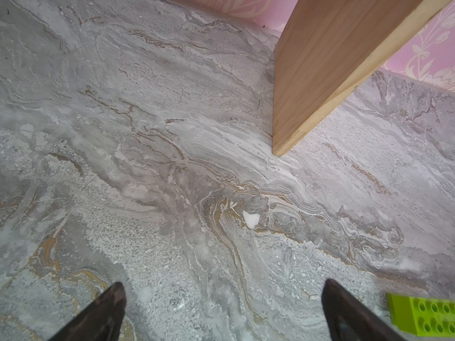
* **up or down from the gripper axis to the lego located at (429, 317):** down
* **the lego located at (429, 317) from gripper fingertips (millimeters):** 250
